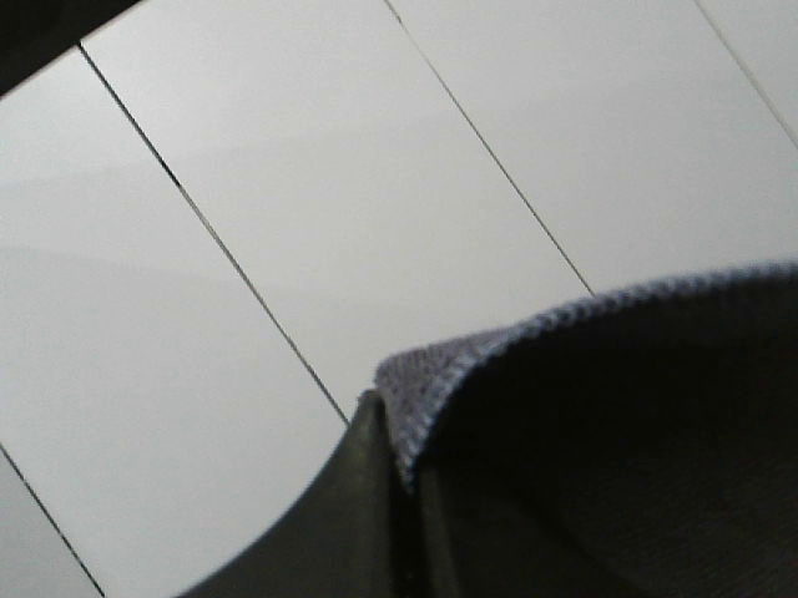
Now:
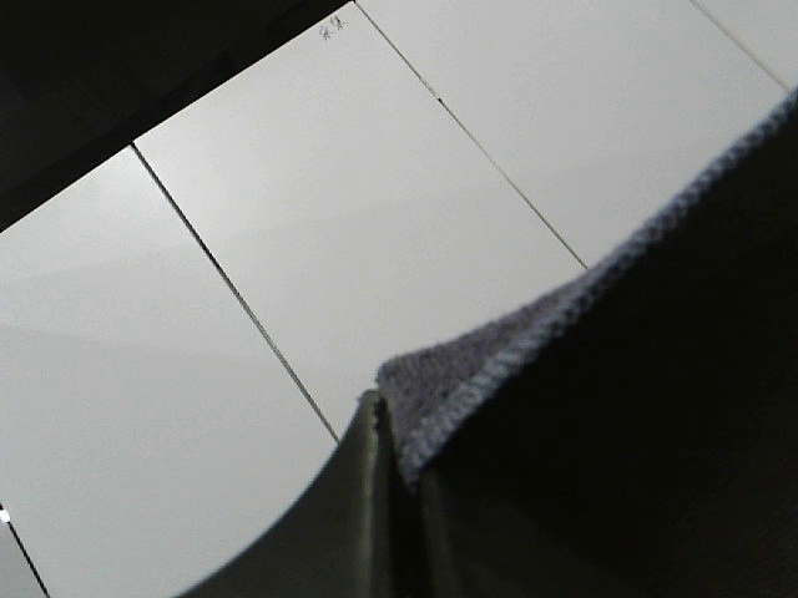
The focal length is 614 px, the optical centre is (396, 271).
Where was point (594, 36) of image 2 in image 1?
out of view
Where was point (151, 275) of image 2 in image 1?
[113, 193]
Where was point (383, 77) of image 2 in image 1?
out of view
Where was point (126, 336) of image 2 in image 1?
[93, 253]
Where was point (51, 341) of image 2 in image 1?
[18, 256]
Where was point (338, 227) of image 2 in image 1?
[298, 153]
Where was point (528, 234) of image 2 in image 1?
[474, 168]
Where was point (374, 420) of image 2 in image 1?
on the gripper
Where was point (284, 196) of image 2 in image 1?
[244, 118]
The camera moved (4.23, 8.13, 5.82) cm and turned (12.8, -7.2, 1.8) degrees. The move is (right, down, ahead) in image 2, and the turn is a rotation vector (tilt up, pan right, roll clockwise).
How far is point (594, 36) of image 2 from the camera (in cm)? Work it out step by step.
Same point in image 1: out of view, so can't triangulate
Estimated depth ≈ 78.7 cm
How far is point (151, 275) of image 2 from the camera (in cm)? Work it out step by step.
Same point in image 1: (113, 193)
Lens distortion: small
With the camera's turn undone = (113, 193) rotated by (-12.8, 7.2, -1.8) degrees = (202, 339)
Parallax in y = 339 - 275 = 64 px
Pixels from centre = 339 - 271 = 68 px
Depth = (focal length · move down - pixels from centre · move ahead) / parallax = (614 · 8.13 - 68 · 5.82) / 64 = (4991.82 - 395.76) / 64 = 4596.06 / 64 = 71.8 cm
